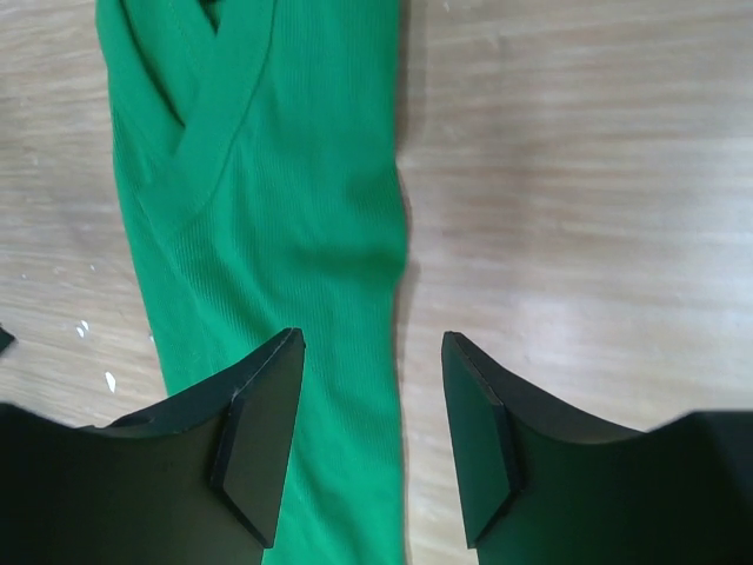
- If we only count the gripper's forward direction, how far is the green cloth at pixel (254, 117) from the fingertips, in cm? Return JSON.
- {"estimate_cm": 8.7}
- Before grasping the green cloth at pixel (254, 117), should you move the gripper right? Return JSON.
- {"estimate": false}
